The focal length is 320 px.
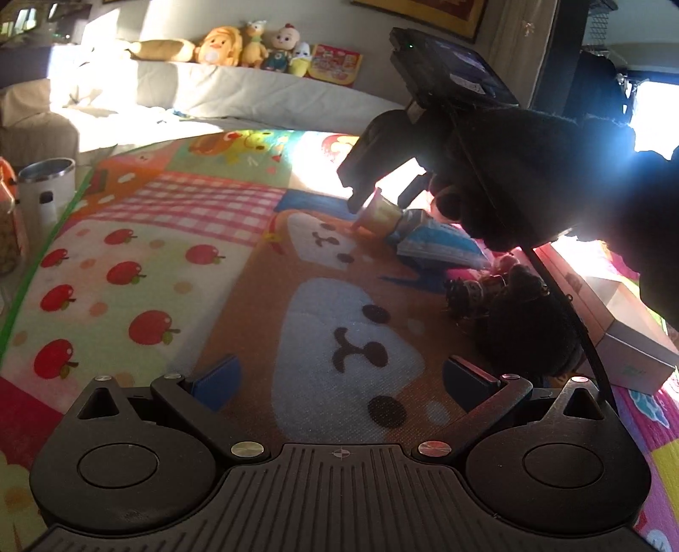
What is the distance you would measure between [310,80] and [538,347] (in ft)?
4.980

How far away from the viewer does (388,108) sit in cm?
131.5

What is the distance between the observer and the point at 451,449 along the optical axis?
0.200 ft

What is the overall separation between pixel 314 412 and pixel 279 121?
1.444m

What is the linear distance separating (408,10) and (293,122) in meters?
0.895

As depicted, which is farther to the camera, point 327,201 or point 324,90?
point 324,90

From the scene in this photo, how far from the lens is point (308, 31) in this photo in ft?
4.197

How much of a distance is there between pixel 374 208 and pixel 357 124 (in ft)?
3.886

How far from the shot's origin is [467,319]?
24.9cm

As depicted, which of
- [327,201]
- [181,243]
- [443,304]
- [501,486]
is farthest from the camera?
[327,201]

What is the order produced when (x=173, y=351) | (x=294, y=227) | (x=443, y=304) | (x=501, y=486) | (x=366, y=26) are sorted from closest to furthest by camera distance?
1. (x=501, y=486)
2. (x=173, y=351)
3. (x=443, y=304)
4. (x=294, y=227)
5. (x=366, y=26)

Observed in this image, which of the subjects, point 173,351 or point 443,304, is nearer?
point 173,351

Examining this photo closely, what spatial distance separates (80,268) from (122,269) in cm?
3.9

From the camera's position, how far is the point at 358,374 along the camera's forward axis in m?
0.180

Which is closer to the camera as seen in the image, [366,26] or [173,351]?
[173,351]

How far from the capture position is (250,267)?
241 millimetres

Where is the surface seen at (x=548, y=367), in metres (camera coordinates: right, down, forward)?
(0.151, 0.064, 0.188)

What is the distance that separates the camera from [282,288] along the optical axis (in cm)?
23.0

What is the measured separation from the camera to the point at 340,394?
165 millimetres

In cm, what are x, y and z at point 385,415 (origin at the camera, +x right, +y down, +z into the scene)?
(2.4, 7.3, 16.0)

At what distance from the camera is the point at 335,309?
0.226 meters

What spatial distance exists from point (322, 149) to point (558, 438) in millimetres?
470

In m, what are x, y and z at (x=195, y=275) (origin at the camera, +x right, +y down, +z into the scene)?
(-0.105, -0.003, 0.214)
